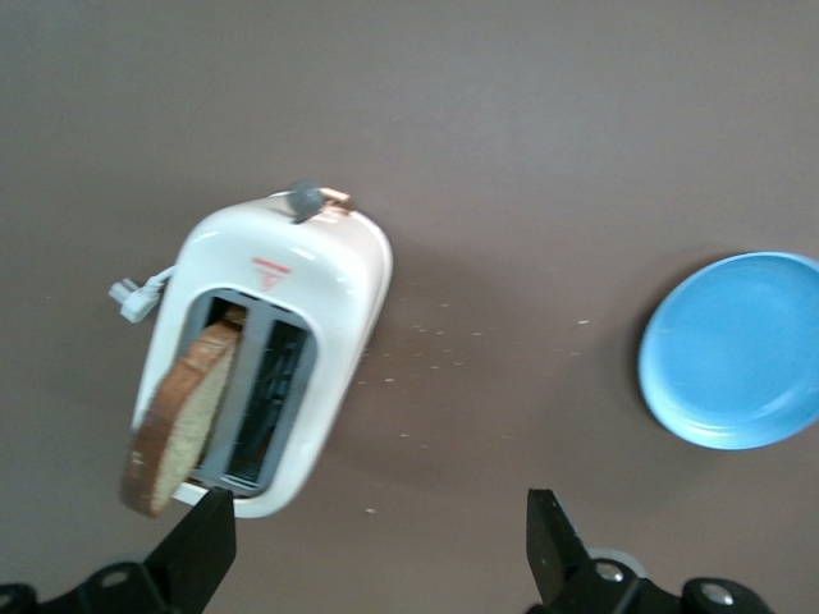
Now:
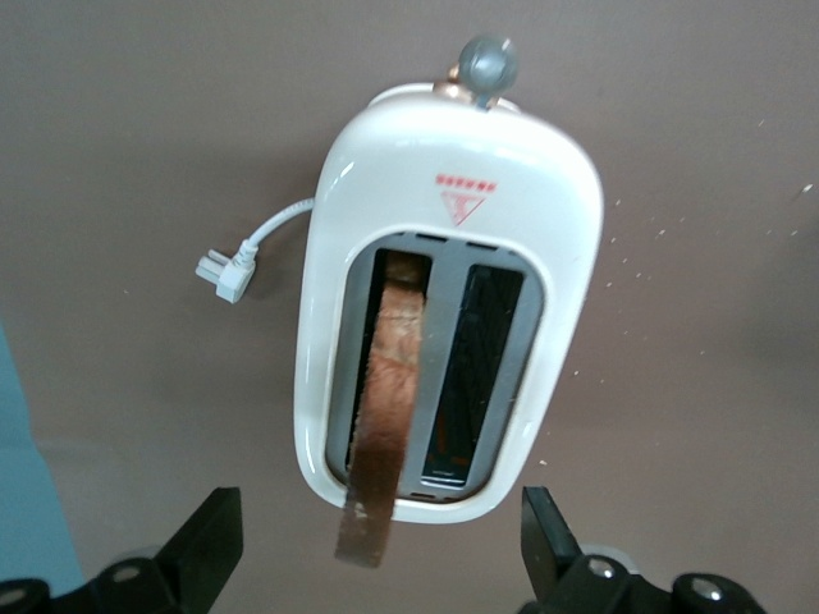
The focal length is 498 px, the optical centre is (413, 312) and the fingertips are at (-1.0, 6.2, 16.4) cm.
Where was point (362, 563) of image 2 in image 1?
[137, 505]
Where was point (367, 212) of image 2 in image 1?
[206, 271]
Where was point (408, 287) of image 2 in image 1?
[233, 327]
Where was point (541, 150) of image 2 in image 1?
[325, 254]
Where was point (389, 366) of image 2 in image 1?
[185, 368]
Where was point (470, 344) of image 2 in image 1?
[275, 378]
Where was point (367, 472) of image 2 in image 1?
[145, 430]
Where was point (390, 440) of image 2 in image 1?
[165, 412]
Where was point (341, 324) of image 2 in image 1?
[177, 342]
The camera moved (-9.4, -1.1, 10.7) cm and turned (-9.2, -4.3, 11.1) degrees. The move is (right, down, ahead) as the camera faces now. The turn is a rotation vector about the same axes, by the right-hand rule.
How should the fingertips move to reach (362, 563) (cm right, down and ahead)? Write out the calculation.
Match in image 1: (137, 505)
Lens distortion: small
Corrected for the turn = (137, 505) rotated by (9.2, 4.3, -11.1) degrees = (227, 454)
Disparity in x = 227 − 362 = -135 px
Pixels from centre = 227 − 413 = -186 px
Depth = (focal length × move right − pixels from centre × move ahead) / disparity = (498 × (-9.4) − (-186) × 10.7) / (-135) = (-4681.2 − (-1990.2)) / (-135) = -2691 / (-135) = 19.9 cm
Right of the camera = (x − centre x) × depth / focal length = (362 − 413) × 19.9 / 498 = -2.0 cm
Down from the camera = (y − centre y) × depth / focal length = (563 − 312) × 19.9 / 498 = 10.0 cm
From the fingertips = (right, down, depth) − fingertips = (-2.0, 10.0, 19.9) − (-1.0, 6.2, 16.4) = (-1.0, 3.8, 3.5) cm
Between the fingers? no
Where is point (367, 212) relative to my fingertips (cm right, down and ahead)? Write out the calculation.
Match in image 1: (206, 271)
Lens distortion: small
Corrected for the turn = (206, 271) rotated by (9.2, 4.3, -11.1) degrees = (233, 229)
Disparity in x = 233 − 367 = -134 px
Pixels from centre = 233 − 413 = -180 px
Depth = (focal length × move right − pixels from centre × move ahead) / disparity = (498 × (-9.4) − (-180) × 10.7) / (-134) = (-4681.2 − (-1926)) / (-134) = -2755.2 / (-134) = 20.6 cm
Right of the camera = (x − centre x) × depth / focal length = (367 − 413) × 20.6 / 498 = -1.9 cm
Down from the camera = (y − centre y) × depth / focal length = (212 − 312) × 20.6 / 498 = -4.1 cm
From the fingertips = (right, down, depth) − fingertips = (-1.9, -4.1, 20.6) − (-1.0, 6.2, 16.4) = (-0.9, -10.3, 4.2) cm
Between the fingers? no
